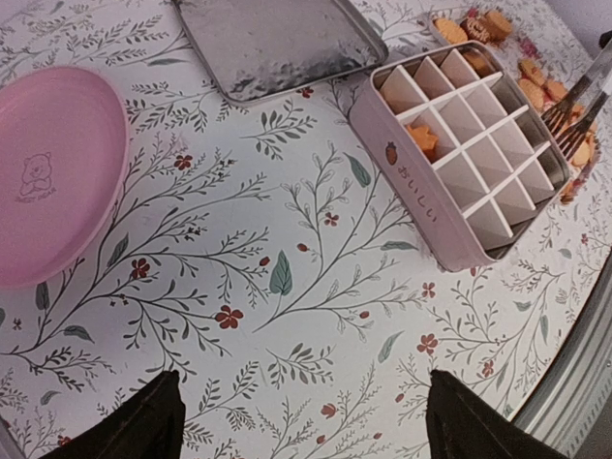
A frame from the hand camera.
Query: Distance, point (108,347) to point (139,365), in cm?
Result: 2.8 cm
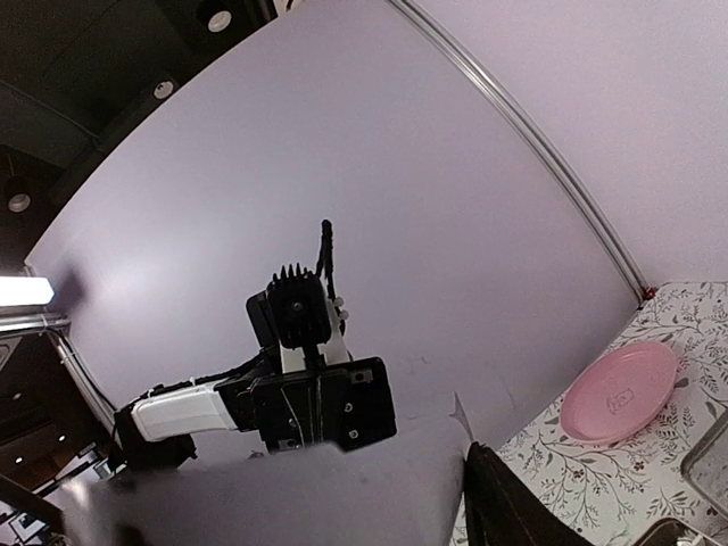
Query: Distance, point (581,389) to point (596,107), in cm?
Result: 44.9 cm
